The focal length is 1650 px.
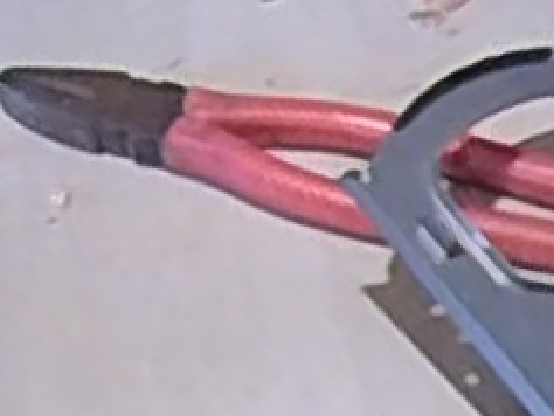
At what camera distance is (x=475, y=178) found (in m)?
0.573

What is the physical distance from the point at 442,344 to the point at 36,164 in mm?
159

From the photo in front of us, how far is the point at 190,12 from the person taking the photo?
0.654m

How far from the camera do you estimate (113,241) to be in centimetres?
55.7

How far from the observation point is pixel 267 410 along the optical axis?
506 millimetres

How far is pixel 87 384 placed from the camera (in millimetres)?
510

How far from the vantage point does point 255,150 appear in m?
0.568

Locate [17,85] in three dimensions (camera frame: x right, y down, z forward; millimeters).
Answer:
(-94, -45, 596)

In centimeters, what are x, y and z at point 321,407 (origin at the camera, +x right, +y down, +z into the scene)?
(1.3, 6.1, 50.7)

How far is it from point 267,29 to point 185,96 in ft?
0.254

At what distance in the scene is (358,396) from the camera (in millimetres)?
510

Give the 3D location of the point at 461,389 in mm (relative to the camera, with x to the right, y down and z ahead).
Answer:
(56, 55, 511)

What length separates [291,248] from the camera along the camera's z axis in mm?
557

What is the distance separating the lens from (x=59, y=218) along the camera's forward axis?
562 mm

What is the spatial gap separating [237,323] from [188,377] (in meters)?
0.027

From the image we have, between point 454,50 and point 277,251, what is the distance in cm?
12.8
